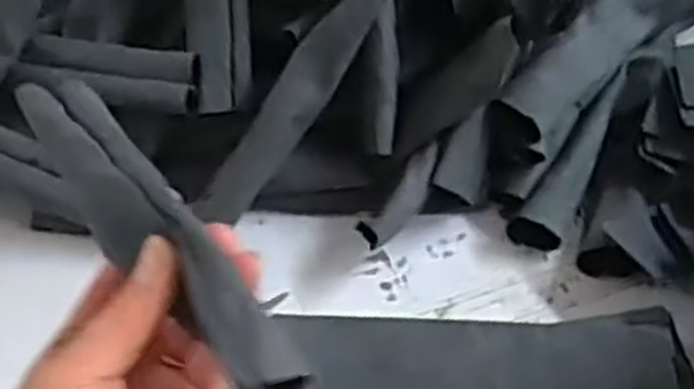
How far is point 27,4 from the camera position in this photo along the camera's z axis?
1.664ft

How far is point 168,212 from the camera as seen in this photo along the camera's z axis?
32.5cm

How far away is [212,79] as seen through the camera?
506 mm

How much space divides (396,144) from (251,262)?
19.2cm

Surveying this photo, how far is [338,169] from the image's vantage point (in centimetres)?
50.6

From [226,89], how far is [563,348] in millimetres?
229

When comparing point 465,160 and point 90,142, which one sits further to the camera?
point 465,160

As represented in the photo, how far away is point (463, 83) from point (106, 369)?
0.821 feet

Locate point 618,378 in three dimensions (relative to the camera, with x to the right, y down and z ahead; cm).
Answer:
(12.1, 8.2, 40.0)

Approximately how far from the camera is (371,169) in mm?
505

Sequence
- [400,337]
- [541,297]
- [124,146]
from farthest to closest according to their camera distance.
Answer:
[541,297]
[400,337]
[124,146]

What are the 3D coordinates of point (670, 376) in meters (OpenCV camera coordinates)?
(0.142, 0.080, 0.395)

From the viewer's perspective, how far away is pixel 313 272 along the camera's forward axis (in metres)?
0.499

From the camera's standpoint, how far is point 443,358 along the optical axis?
424 mm

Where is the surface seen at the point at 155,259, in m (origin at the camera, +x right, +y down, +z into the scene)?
(-0.069, 0.023, 0.327)

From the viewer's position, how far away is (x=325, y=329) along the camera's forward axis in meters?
0.436

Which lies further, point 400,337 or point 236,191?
point 236,191

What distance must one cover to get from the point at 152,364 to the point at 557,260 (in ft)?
0.787

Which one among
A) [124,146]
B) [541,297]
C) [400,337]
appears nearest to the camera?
[124,146]

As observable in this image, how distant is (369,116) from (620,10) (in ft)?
0.508

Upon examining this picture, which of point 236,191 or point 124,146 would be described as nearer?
point 124,146

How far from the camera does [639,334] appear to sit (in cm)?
41.3
